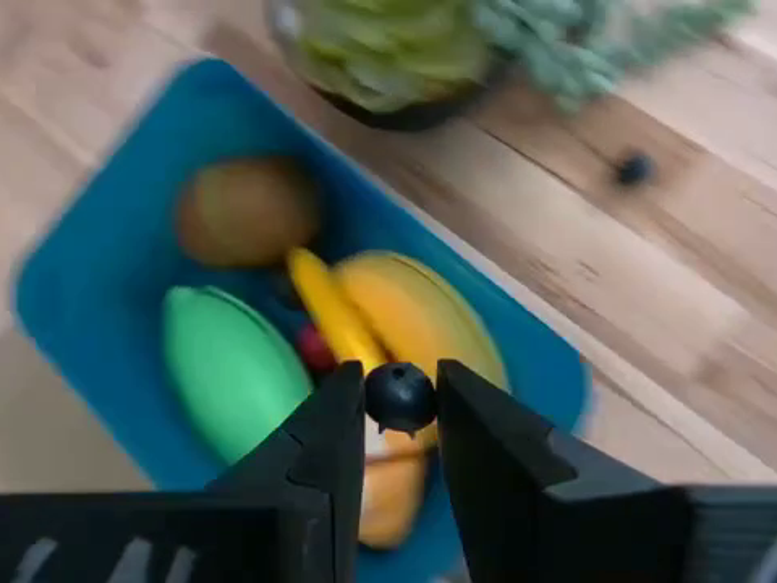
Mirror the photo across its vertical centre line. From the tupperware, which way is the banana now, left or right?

Left.

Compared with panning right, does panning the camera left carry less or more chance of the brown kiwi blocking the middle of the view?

More.

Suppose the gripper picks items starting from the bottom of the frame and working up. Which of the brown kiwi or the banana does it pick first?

The banana.

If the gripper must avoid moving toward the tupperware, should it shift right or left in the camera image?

Right.

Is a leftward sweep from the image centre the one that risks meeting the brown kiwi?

Yes.

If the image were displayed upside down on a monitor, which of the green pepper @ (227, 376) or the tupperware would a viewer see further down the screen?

The tupperware.

